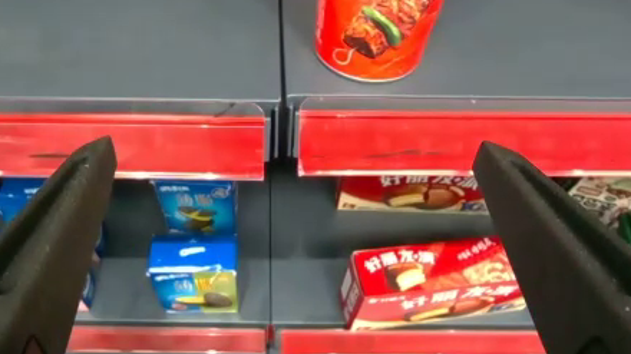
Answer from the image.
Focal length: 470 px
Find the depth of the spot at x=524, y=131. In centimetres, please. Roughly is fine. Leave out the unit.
28
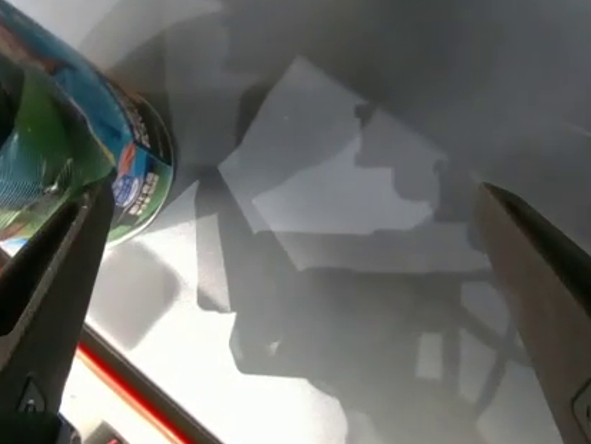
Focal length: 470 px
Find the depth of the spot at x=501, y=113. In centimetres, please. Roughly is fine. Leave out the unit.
19
